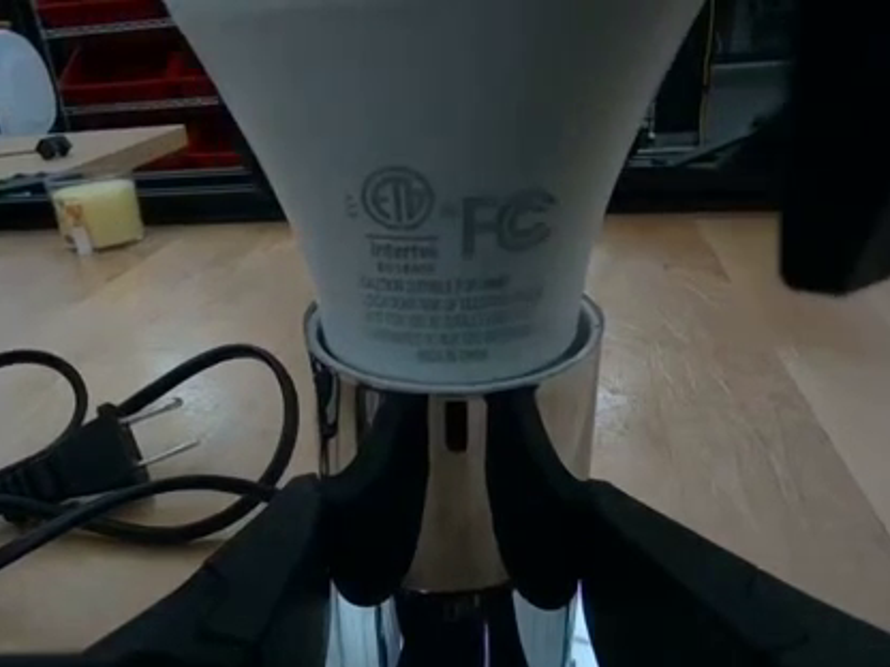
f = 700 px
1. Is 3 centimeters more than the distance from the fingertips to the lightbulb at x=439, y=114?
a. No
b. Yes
a
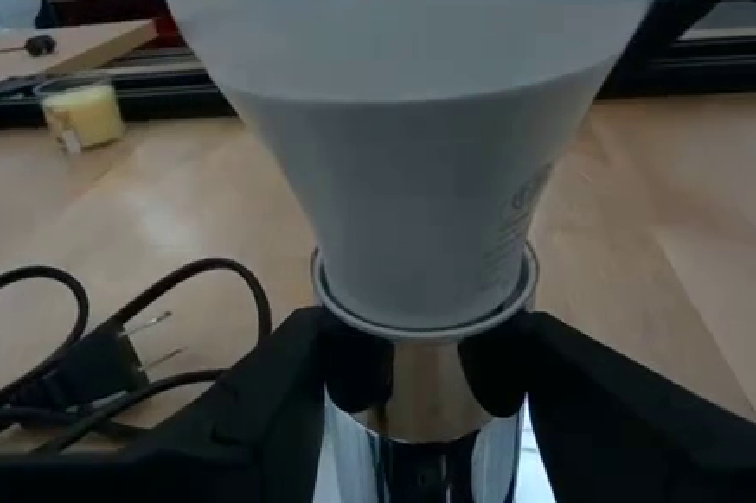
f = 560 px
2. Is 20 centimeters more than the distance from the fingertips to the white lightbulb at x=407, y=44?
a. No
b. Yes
b
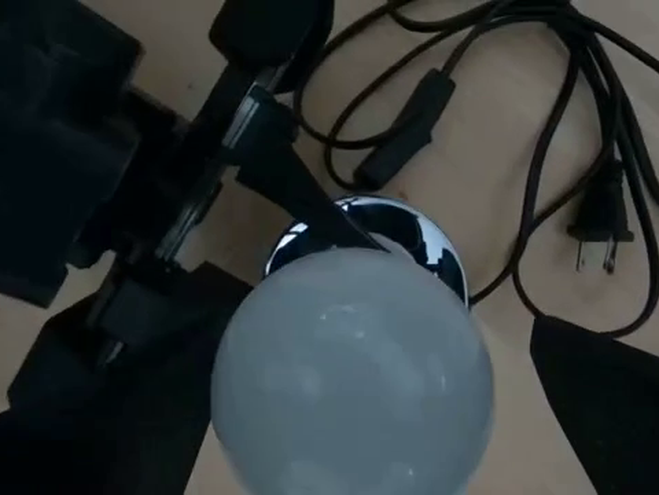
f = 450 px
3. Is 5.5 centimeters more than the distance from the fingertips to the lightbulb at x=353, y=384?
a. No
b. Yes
b
